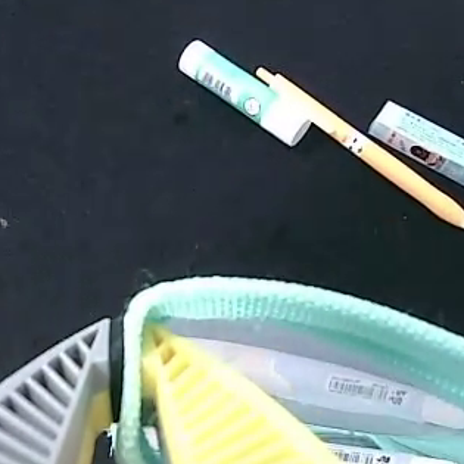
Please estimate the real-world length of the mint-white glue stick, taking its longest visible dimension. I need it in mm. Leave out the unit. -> 67
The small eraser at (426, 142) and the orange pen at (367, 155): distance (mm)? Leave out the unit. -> 26
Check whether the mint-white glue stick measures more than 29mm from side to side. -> no
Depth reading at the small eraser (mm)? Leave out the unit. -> 297
